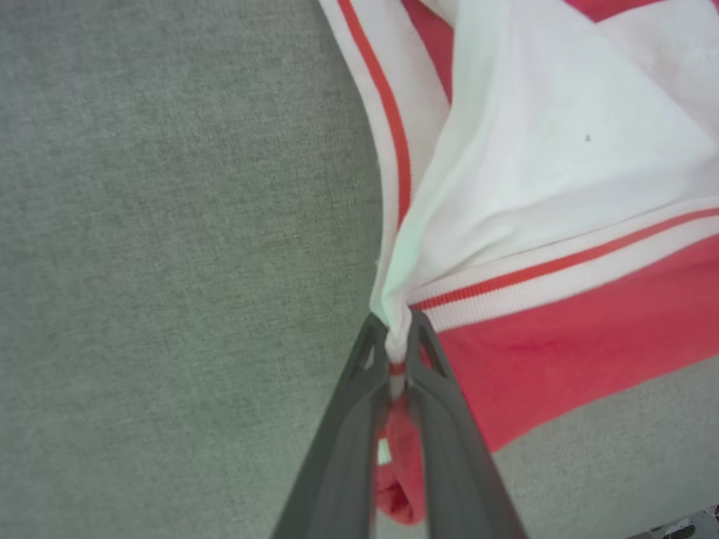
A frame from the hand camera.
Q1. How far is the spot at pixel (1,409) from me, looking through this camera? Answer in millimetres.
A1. 127

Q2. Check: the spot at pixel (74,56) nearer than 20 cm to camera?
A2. yes

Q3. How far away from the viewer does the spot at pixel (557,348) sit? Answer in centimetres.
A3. 13.4

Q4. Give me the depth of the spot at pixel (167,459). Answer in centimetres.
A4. 13.4

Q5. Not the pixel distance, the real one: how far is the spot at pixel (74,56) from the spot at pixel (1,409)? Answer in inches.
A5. 4.5

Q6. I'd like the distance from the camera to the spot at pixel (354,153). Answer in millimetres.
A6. 121

